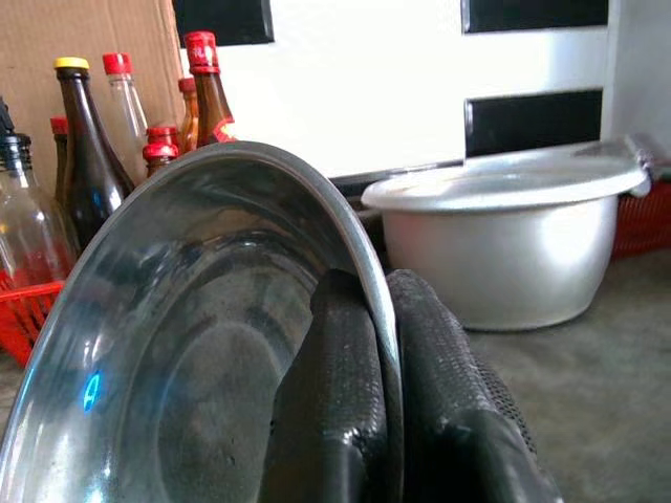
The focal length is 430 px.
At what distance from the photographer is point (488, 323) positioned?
13.60 inches

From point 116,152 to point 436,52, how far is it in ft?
1.574

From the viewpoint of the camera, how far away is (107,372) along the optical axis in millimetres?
165

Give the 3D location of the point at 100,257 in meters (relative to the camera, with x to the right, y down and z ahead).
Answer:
(-0.087, 0.004, 0.158)

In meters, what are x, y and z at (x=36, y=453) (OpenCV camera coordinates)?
(-0.104, 0.072, 0.149)

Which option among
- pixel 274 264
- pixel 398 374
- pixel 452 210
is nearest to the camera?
pixel 398 374

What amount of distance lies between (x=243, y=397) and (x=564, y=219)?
25.4cm

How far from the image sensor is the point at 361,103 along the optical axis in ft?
2.087

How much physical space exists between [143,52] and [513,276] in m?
0.500

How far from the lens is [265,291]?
0.497 feet

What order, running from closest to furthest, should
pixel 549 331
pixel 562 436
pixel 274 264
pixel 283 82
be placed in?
1. pixel 274 264
2. pixel 562 436
3. pixel 549 331
4. pixel 283 82

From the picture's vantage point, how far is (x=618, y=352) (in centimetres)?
31.4

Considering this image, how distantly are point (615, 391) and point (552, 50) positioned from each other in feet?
2.021

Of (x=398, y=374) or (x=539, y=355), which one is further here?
(x=539, y=355)

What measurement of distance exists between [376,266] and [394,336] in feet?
0.043

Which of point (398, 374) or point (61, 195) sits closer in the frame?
point (398, 374)

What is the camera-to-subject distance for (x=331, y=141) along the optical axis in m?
0.638

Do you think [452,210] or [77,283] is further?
[452,210]

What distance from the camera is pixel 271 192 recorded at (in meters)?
0.131

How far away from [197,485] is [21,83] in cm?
55.4

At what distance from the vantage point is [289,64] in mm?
599

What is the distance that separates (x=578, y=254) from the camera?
312 millimetres

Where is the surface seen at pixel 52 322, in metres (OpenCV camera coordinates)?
(-0.105, 0.028, 0.157)
